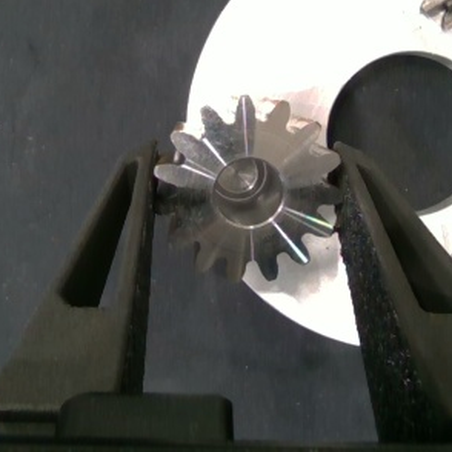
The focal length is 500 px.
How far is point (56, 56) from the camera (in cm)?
16.3
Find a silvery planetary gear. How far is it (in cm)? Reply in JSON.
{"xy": [248, 172], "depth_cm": 11.4}
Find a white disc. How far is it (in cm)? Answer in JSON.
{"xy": [322, 14], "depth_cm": 15.2}
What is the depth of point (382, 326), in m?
0.086
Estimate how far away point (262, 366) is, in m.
0.171
